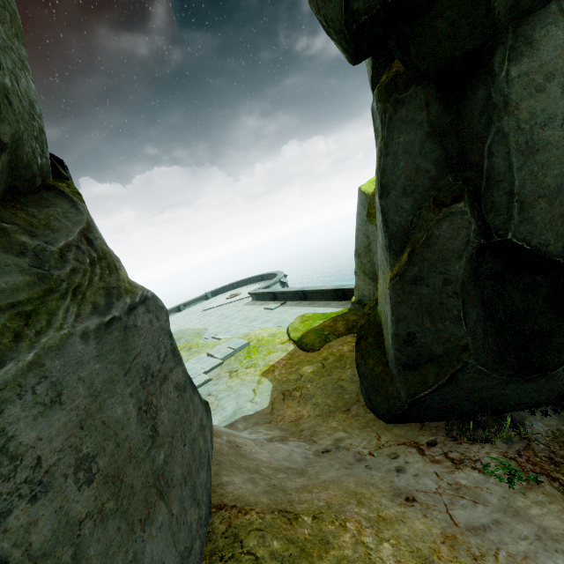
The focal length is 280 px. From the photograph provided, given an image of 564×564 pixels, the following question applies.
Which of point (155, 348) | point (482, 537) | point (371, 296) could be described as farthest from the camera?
point (371, 296)

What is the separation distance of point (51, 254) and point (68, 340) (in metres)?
0.59

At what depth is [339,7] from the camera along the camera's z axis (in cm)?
399

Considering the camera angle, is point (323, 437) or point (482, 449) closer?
point (482, 449)

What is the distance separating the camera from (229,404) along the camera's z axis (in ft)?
29.5

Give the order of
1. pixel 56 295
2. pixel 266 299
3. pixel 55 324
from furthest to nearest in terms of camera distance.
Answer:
pixel 266 299
pixel 56 295
pixel 55 324

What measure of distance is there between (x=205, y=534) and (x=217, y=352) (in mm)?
11312

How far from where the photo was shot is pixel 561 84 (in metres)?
3.72

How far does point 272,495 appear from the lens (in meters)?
3.45

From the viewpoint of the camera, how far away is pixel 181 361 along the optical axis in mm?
2465

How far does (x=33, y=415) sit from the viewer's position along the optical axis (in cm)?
117

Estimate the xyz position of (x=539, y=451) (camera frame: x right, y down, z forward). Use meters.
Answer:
(4.01, 2.64, 4.39)

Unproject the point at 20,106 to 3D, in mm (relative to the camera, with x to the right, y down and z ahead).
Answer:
(-1597, -1075, 1724)

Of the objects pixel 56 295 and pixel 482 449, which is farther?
pixel 482 449

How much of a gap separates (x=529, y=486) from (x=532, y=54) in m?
5.73

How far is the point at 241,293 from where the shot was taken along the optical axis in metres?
31.2

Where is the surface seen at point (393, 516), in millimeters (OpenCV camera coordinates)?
(1346, 2835, 3404)

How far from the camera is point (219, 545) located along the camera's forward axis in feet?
8.36

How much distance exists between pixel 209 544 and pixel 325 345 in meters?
8.49

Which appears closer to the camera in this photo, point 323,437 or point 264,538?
point 264,538

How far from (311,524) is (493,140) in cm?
545

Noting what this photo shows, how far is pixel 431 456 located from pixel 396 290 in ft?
9.26

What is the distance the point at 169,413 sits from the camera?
2139mm
